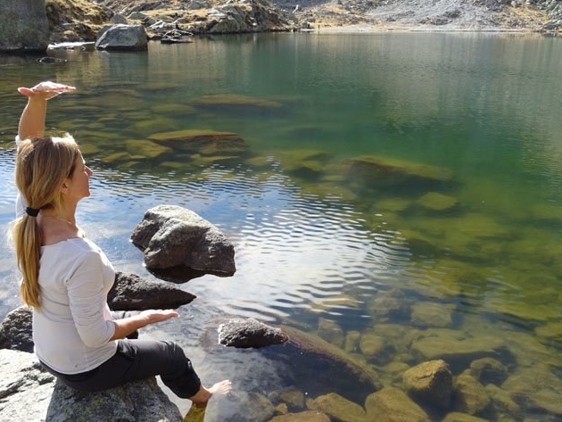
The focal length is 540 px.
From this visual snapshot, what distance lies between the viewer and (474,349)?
19.6 feet

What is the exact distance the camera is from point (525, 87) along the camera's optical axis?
24424mm

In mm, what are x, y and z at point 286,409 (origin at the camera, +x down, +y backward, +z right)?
(1833, -4967, 54)

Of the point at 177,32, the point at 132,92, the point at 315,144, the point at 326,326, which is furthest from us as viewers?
the point at 177,32

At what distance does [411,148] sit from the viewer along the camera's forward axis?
1481 centimetres

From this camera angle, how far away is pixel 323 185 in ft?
38.2

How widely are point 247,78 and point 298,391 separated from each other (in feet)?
81.2

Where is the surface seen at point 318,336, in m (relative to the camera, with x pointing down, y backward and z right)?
(1.45, -6.19, 0.44)

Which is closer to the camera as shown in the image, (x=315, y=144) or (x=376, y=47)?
(x=315, y=144)

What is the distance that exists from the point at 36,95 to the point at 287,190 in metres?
7.02

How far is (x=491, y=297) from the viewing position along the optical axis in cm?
713

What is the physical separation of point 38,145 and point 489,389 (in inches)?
184

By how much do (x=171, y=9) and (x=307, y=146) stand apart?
62.5m

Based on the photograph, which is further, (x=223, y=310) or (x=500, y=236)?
(x=500, y=236)

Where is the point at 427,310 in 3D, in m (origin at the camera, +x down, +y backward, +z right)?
(1.24, -6.75, 1.84)

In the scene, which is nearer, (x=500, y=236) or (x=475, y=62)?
(x=500, y=236)

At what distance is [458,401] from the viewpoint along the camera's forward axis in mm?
5201

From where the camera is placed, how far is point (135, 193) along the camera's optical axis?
35.3ft

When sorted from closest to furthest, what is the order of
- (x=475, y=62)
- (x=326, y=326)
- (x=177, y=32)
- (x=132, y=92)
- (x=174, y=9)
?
(x=326, y=326) < (x=132, y=92) < (x=475, y=62) < (x=177, y=32) < (x=174, y=9)

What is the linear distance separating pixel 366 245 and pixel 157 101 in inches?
580

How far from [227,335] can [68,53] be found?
125 feet

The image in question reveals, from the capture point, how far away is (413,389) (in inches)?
208

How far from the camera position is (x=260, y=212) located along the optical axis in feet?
32.8
